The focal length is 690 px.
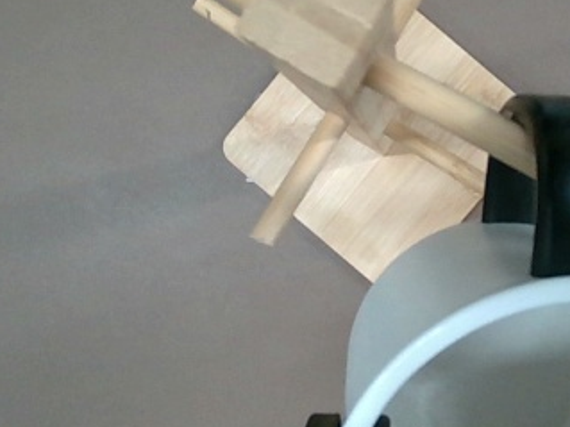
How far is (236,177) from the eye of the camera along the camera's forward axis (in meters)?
0.49

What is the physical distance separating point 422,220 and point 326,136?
8.74 inches

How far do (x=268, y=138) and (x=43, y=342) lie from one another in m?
0.22

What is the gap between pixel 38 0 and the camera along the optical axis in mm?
514

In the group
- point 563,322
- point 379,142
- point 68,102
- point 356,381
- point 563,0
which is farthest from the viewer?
point 68,102

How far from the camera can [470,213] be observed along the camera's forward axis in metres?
0.46

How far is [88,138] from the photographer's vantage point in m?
0.51

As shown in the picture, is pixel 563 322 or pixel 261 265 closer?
pixel 563 322

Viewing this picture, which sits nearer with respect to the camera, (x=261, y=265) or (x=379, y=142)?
(x=379, y=142)

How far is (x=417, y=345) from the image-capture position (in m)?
0.12

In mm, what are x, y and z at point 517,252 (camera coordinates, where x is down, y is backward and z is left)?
(9, -145, -50)

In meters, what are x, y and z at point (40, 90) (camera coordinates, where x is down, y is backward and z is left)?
(-0.086, -0.515, 0.169)

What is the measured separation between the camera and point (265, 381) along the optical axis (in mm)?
492

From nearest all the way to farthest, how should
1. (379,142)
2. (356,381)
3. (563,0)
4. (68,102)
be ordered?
(356,381)
(379,142)
(563,0)
(68,102)

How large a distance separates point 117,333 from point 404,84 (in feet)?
1.27

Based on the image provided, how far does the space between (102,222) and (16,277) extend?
0.07 metres

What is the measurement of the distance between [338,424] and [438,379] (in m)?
0.06

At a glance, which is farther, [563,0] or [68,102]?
[68,102]

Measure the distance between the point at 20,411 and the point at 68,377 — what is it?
0.04m

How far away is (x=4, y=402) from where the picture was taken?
1.719ft

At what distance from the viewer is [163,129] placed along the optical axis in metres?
0.50

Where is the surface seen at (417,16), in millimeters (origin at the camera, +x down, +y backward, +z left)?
(-132, -459, -89)

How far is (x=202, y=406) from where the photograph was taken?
0.50m
